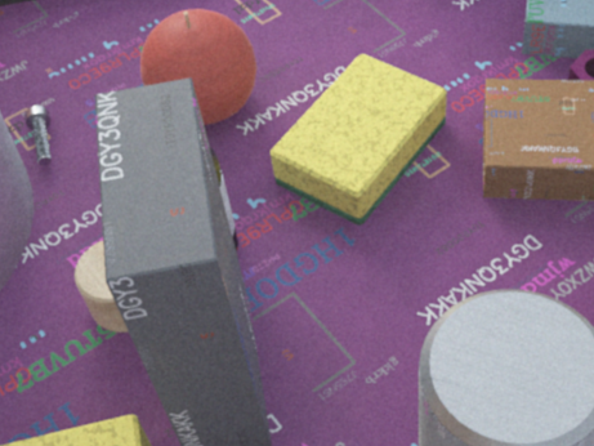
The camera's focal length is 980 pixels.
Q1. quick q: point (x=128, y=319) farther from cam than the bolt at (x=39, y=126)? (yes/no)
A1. no

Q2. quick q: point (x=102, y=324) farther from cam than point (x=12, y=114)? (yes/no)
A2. no

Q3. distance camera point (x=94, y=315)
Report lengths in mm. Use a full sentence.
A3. In this image, the depth of point (x=94, y=315) is roughly 524 mm.

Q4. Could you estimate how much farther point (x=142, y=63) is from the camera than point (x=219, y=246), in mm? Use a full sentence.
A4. Seen from the camera, point (x=142, y=63) lies further off than point (x=219, y=246) by about 218 mm.

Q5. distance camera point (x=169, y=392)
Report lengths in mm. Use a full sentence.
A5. The depth at point (x=169, y=392) is 408 mm.

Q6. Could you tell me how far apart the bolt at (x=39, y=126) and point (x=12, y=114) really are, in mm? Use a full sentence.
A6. Taking depth into account, the bolt at (x=39, y=126) and point (x=12, y=114) are 36 mm apart.

